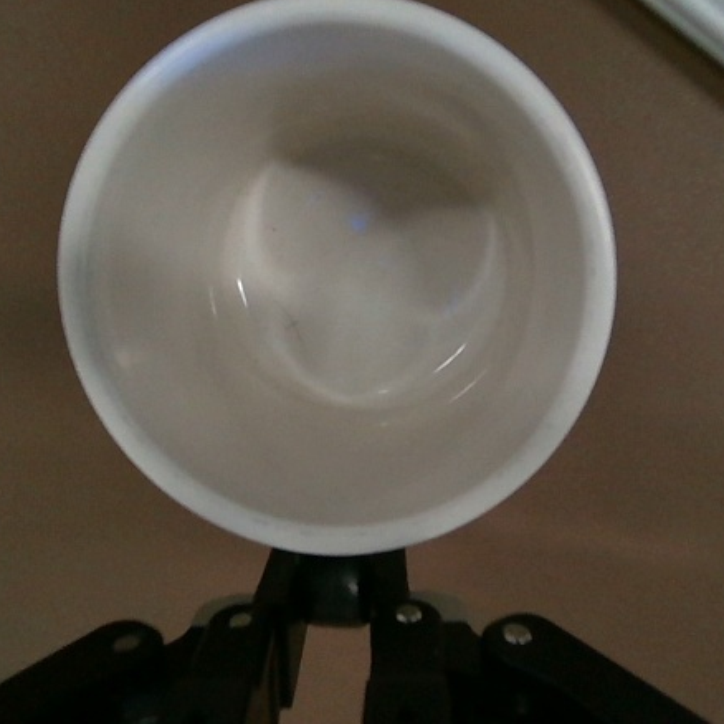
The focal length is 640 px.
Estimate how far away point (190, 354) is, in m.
0.143
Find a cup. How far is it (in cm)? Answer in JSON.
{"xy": [336, 240], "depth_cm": 17.6}
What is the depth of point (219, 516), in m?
0.110
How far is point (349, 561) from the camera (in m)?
0.135
